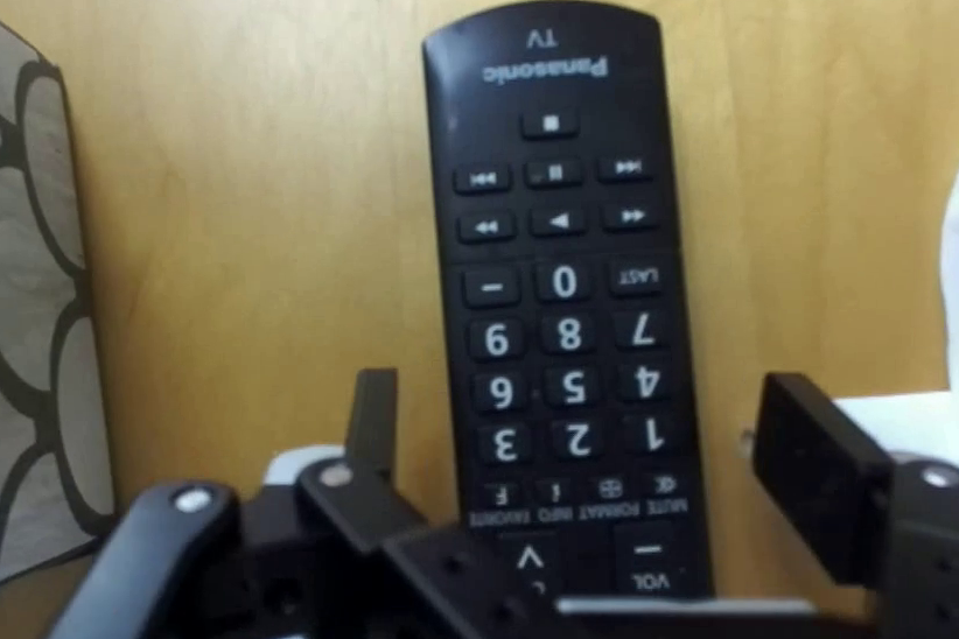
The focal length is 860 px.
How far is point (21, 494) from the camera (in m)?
0.156
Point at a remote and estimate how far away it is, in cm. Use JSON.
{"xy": [552, 151], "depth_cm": 17.3}
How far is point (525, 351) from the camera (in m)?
0.171
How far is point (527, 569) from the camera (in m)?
0.169
